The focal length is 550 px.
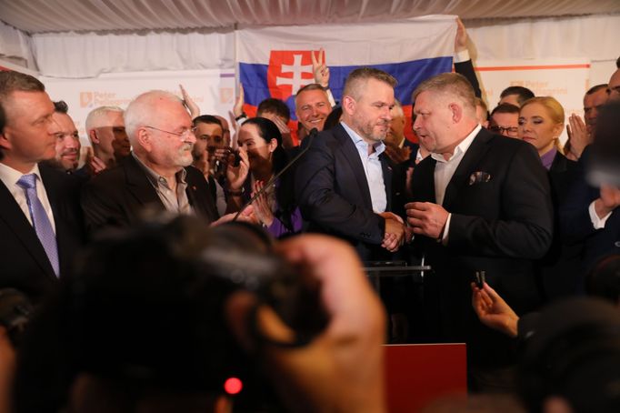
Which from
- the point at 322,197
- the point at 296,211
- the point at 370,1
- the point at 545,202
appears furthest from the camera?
the point at 370,1

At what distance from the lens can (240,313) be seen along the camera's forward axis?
414 millimetres

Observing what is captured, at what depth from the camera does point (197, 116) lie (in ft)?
18.0

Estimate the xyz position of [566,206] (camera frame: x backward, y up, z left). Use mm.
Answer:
(-2516, -2, -1168)

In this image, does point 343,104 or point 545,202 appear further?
point 343,104

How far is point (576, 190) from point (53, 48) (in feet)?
23.7

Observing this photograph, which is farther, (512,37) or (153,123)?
(512,37)

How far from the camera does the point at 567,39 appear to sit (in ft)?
22.7

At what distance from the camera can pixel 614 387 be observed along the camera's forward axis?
42 cm

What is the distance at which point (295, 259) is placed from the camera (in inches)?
18.6

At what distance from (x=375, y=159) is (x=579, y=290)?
159 cm

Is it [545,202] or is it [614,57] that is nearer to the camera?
[545,202]

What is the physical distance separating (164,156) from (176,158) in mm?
63

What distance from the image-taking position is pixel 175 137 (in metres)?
2.82

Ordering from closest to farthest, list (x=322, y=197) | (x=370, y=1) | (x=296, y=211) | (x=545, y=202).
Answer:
(x=545, y=202)
(x=322, y=197)
(x=296, y=211)
(x=370, y=1)

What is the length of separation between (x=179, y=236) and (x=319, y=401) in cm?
17

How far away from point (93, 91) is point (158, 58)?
1.01 m

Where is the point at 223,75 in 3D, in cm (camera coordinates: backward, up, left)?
(-746, 177, 117)

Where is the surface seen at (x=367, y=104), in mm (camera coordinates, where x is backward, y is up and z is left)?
(-3402, 629, -355)

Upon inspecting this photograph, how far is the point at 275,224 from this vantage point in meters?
3.71

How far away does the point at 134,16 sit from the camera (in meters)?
6.79

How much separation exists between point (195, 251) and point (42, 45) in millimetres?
8290

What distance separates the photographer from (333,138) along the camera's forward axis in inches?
133
